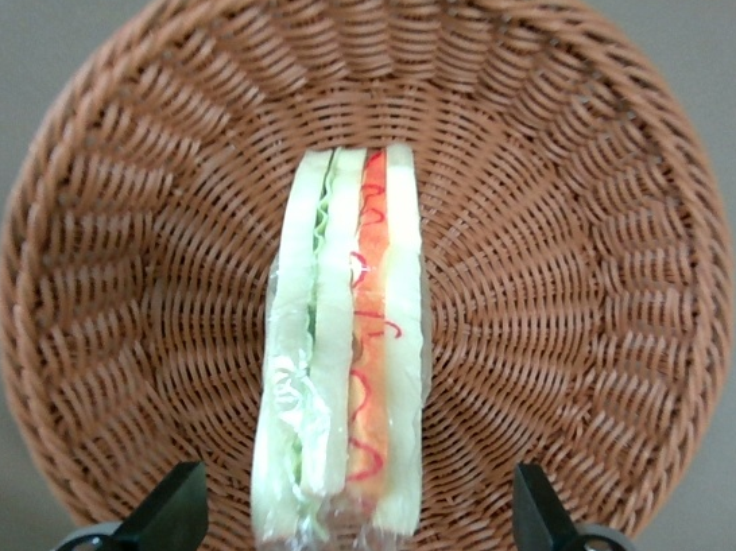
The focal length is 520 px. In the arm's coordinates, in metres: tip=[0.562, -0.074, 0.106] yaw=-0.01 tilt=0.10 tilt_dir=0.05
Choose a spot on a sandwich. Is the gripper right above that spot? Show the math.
Sandwich: pixel (344, 379)
Going straight down, the gripper lands at: (363, 472)
Error right in the image ≈ -0.005 m
Error up in the image ≈ 0.032 m
Image right, in the arm's axes = (cos(yaw), sin(yaw)) = (cos(-0.01), sin(-0.01)) = (1.000, -0.010)
Image up, in the arm's axes = (-sin(yaw), cos(yaw)) = (0.010, 1.000)
Move = error right × image right + error up × image up = -0.005 × (1.000, -0.010) + 0.032 × (0.010, 1.000) = (-0.005, 0.032) m
Goal = tip + move = (0.562, -0.074) + (-0.005, 0.032) = (0.557, -0.042) m
Length of the move = √((-0.005)² + 0.032²) = 0.032 m
Lined up (within 0.02 m)? 0.032 ≥ 0.02, so no
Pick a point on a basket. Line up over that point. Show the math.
Basket: pixel (573, 244)
Going straight down, the gripper lands at: (363, 472)
Error right in the image ≈ 0.104 m
Error up in the image ≈ 0.065 m
Image right, in the arm's axes = (cos(yaw), sin(yaw)) = (cos(-0.01), sin(-0.01)) = (1.000, -0.010)
Image up, in the arm's axes = (-sin(yaw), cos(yaw)) = (0.010, 1.000)
Move = error right × image right + error up × image up = 0.104 × (1.000, -0.010) + 0.065 × (0.010, 1.000) = (0.105, 0.064) m
Goal = tip + move = (0.562, -0.074) + (0.105, 0.064) = (0.667, -0.010) m
Length of the move = √(0.105² + 0.064²) = 0.123 m
Lined up before moving (within 0.02 m)? 0.123 ≥ 0.02, so no
